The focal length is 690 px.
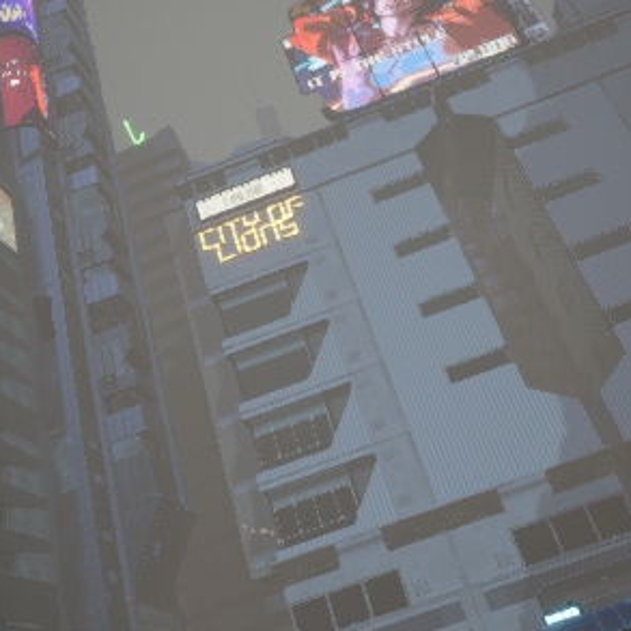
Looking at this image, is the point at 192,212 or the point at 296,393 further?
the point at 192,212

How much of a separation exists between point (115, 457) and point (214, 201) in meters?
25.6

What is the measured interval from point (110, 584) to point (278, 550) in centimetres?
1329

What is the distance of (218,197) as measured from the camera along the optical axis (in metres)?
63.4

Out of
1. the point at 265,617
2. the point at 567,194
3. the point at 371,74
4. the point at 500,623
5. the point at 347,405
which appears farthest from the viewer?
the point at 371,74

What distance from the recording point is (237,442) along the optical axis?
55.8 meters

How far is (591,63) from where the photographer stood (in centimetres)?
6204

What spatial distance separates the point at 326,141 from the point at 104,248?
2291 centimetres

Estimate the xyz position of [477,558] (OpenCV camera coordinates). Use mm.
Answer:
(10823, 16391, 44835)

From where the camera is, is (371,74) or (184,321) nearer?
(371,74)

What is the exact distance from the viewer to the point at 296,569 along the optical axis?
166 feet

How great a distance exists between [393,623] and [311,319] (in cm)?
2403

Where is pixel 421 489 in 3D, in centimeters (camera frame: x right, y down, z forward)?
(748, 1247, 4788)

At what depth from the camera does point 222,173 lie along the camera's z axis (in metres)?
65.8

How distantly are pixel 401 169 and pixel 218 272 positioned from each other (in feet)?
60.1

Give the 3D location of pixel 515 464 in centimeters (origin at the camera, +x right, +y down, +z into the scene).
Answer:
(1401, 1049, 4730)

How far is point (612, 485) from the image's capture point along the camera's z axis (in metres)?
45.2

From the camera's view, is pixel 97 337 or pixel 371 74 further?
pixel 371 74

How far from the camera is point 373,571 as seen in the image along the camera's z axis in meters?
45.9

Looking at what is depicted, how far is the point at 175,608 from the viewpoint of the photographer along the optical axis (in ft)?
161

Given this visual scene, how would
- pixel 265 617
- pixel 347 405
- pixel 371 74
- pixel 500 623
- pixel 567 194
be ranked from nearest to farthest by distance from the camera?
1. pixel 500 623
2. pixel 347 405
3. pixel 567 194
4. pixel 265 617
5. pixel 371 74

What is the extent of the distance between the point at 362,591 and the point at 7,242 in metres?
37.2

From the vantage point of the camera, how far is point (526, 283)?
77.8 meters
